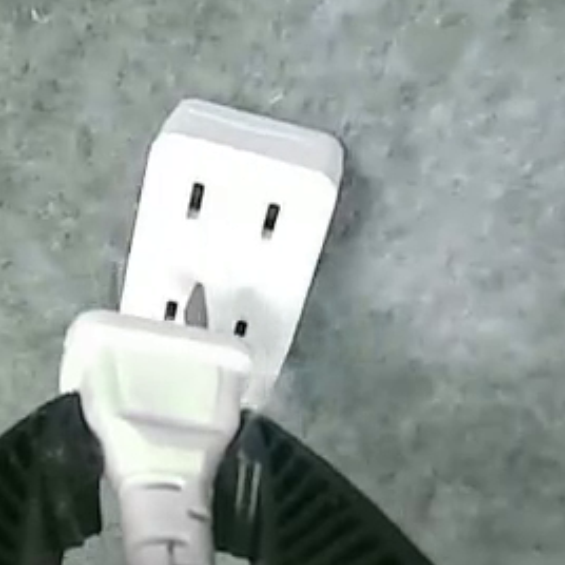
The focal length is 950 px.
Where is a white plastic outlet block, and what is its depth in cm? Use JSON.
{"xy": [237, 201], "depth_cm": 14.8}
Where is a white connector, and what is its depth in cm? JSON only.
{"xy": [159, 382], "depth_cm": 12.6}
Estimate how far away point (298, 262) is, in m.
0.150
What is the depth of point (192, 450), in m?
0.122
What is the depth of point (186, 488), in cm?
11.9
